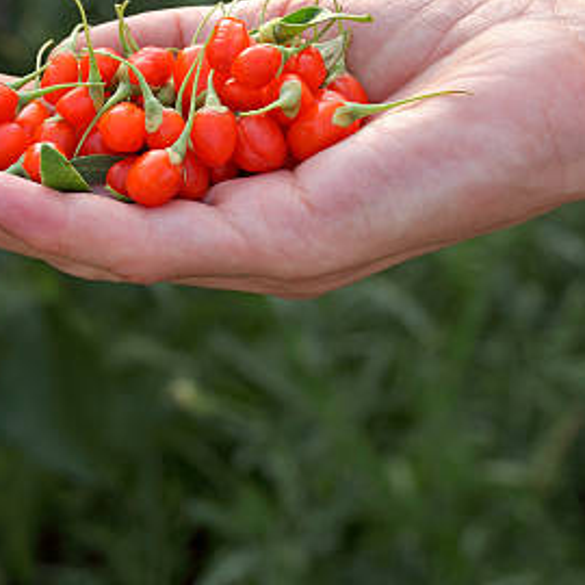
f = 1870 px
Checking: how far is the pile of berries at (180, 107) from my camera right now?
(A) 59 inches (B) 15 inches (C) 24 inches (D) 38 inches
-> (B) 15 inches
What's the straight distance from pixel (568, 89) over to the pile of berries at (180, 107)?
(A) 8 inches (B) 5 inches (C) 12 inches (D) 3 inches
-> (D) 3 inches
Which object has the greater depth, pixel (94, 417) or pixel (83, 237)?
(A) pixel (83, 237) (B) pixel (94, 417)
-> (B) pixel (94, 417)
